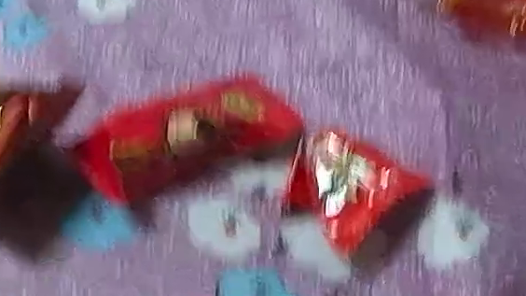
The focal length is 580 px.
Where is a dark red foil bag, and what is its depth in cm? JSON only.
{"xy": [344, 182], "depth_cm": 14.5}
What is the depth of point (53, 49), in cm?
20.8
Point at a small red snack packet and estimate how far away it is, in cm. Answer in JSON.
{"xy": [142, 148], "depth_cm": 15.3}
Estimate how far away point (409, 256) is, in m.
0.145
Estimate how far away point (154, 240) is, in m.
0.156
